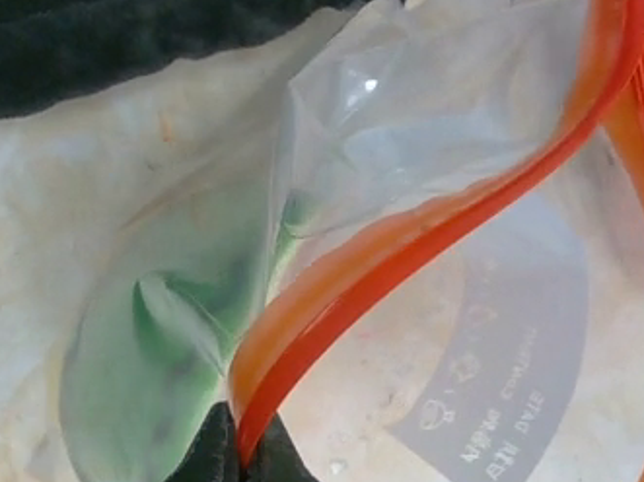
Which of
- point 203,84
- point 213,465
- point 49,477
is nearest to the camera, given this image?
point 213,465

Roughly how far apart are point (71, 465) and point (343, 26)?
0.827 feet

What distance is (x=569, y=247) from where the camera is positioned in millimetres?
416

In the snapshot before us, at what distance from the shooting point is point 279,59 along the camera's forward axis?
38.7 cm

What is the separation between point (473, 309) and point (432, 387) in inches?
1.79

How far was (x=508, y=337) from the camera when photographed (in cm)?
40.5

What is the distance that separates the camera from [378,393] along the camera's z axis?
38.6 cm

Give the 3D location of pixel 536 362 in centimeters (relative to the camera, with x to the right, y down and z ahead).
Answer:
(11.2, 6.5, 40.8)

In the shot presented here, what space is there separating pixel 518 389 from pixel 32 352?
0.25 m

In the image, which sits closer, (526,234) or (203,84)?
(203,84)

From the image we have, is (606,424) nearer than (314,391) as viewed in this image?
No

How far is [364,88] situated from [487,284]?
0.388ft

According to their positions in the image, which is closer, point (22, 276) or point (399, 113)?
point (22, 276)

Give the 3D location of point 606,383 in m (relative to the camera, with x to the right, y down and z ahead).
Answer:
(0.151, 0.077, 0.416)

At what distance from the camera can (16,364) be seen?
13.57 inches

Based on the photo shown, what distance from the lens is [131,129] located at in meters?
0.37

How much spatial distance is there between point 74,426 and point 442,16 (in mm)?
275

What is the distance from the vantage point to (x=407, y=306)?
39.3 centimetres

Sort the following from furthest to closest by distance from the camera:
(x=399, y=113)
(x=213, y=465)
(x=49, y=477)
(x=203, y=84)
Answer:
(x=399, y=113), (x=203, y=84), (x=49, y=477), (x=213, y=465)

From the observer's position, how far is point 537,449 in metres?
0.40

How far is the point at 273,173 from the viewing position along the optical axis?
0.37m

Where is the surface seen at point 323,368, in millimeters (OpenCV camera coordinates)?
(0, 64, 381)

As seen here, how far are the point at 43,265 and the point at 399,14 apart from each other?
8.43 inches
